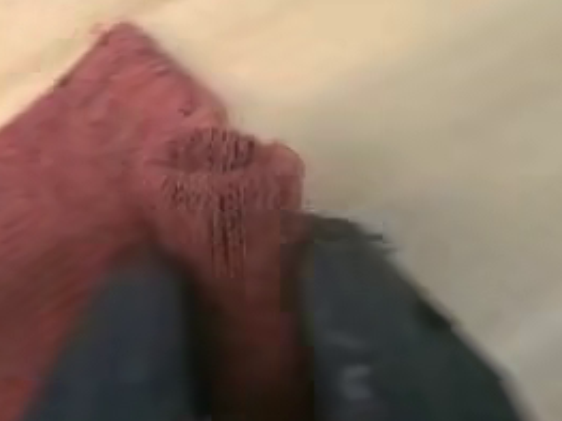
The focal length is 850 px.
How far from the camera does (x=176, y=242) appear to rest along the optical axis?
8.9 centimetres

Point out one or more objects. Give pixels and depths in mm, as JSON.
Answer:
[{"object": "rust-red ankle sock", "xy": [26, 315], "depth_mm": 104}]

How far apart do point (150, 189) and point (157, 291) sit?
0.79 inches

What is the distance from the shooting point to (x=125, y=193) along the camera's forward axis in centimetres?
10.5

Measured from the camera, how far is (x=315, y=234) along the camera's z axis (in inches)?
3.63

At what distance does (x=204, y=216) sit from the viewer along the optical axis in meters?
0.09

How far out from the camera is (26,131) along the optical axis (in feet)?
0.40

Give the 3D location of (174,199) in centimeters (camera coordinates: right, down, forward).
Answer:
(-1.2, -0.1, 9.3)

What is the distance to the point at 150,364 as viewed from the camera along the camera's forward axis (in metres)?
0.07

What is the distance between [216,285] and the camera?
8.8 centimetres

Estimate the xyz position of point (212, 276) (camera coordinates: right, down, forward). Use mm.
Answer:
(-7, 7, 88)

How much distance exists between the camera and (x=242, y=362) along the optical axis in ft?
0.29

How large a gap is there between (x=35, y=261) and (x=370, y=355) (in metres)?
0.05
